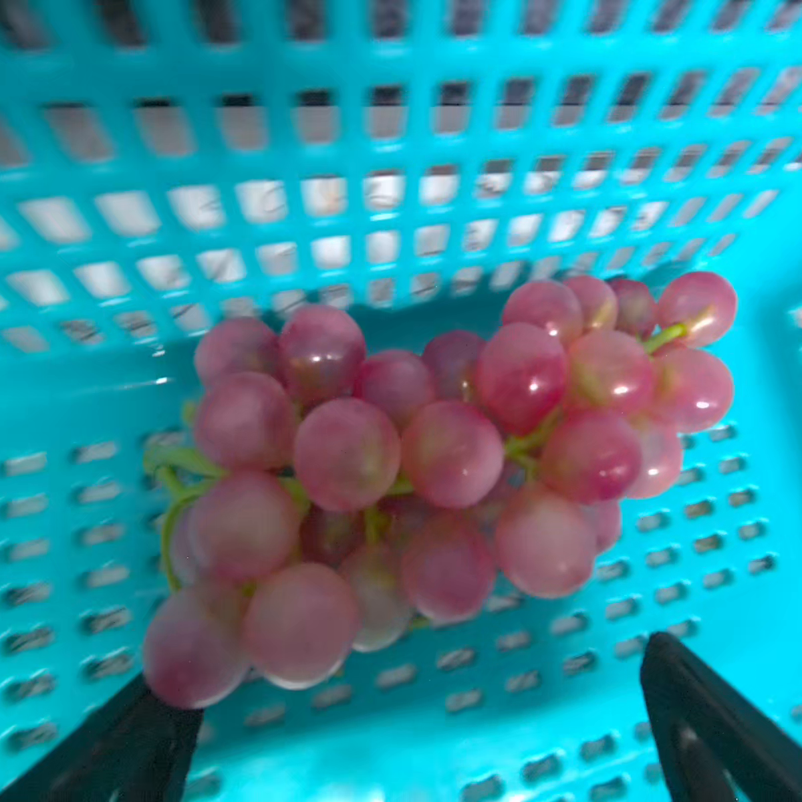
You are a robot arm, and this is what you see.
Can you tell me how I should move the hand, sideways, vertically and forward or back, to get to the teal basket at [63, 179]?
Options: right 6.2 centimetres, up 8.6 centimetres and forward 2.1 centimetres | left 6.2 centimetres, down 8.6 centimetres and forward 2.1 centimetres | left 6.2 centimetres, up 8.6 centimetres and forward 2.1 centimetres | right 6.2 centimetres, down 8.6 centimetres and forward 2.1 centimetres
left 6.2 centimetres, up 8.6 centimetres and forward 2.1 centimetres
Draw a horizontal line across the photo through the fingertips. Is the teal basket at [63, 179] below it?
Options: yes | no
no
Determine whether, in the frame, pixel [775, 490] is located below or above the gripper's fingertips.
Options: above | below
above
